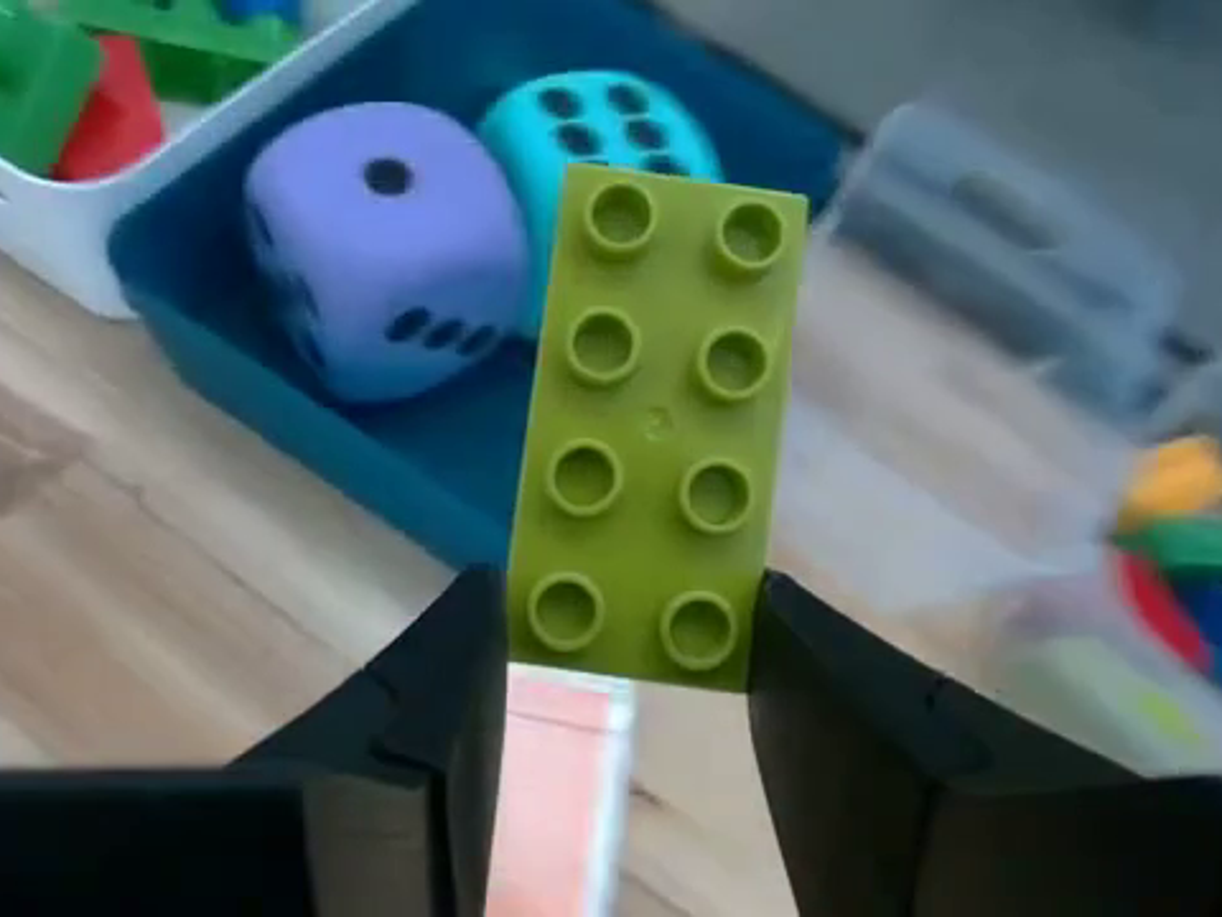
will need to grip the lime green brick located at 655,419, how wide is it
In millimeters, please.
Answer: 31 mm.
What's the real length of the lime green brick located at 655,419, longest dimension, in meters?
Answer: 0.061 m.
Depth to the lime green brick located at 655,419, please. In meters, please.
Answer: 0.103 m.
